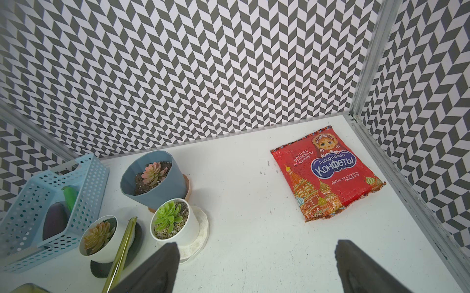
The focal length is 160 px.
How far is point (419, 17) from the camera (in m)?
0.37
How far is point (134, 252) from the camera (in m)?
0.43
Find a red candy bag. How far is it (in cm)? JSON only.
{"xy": [328, 178], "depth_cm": 42.4}
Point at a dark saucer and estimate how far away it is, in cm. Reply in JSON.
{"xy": [100, 269], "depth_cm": 41.1}
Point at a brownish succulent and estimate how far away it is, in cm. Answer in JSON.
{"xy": [97, 238], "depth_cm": 39.5}
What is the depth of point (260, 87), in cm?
56.1
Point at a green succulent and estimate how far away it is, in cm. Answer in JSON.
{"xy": [167, 212], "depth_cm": 36.8}
